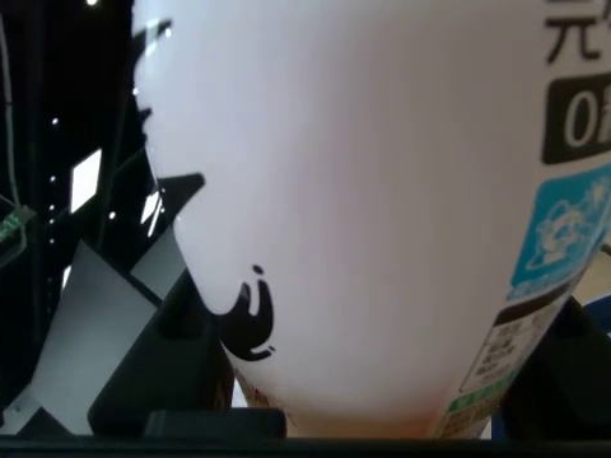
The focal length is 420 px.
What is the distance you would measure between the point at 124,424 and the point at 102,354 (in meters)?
0.659

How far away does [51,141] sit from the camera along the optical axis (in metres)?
3.227

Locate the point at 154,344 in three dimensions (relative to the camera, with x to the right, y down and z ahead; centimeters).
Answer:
(-2.8, 2.1, 8.0)

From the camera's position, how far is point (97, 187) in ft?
12.627

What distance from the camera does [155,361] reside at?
7.6 cm

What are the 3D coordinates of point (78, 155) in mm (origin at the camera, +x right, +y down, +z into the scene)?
(-1836, -596, 3505)

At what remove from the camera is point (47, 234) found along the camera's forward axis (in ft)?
11.813

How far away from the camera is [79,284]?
603 mm

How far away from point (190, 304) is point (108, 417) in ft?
0.090

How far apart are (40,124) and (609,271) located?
358.6 cm

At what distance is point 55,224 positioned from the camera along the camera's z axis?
363.0 centimetres

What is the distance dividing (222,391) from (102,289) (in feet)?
1.844

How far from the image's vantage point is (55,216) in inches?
141.60

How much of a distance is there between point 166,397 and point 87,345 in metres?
0.673

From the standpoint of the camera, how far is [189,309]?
0.291ft

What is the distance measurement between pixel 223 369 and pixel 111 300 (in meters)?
0.559

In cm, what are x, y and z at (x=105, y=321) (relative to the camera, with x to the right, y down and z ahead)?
(-28.1, 13.0, 60.7)

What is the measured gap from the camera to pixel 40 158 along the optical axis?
10.515 ft
